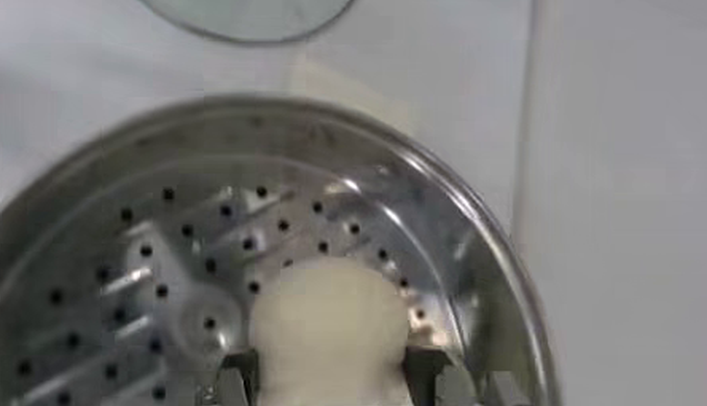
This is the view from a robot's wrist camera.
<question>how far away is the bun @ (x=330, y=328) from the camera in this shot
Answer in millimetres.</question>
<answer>224 mm</answer>
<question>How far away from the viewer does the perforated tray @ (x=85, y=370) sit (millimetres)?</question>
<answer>249 mm</answer>
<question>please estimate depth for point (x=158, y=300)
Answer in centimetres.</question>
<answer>27.2 cm</answer>
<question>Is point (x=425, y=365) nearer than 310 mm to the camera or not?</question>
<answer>yes</answer>
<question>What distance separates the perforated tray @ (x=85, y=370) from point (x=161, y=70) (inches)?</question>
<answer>11.2 in</answer>
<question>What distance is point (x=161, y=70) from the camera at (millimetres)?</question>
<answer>450 mm</answer>
